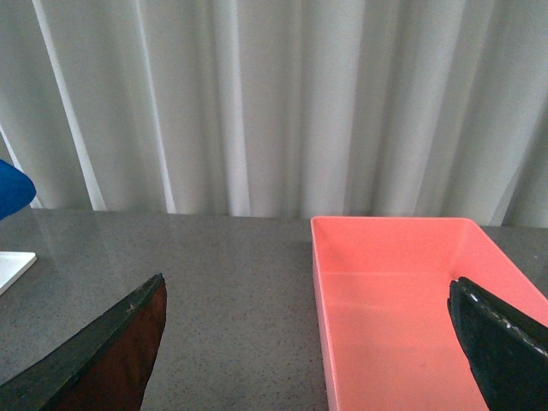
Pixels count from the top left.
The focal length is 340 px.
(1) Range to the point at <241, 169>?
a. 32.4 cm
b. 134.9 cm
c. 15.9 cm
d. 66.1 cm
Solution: d
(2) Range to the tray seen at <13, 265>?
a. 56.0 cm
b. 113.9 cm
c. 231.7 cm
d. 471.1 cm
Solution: a
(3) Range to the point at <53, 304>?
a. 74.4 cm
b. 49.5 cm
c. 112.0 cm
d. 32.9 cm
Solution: b
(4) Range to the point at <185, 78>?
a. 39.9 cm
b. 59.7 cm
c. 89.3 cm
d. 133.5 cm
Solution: b
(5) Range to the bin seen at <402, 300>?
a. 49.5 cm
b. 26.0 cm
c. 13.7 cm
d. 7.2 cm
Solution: a
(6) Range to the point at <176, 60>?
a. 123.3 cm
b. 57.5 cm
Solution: b
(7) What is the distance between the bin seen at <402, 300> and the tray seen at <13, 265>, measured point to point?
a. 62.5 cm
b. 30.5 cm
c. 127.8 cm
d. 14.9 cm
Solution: a
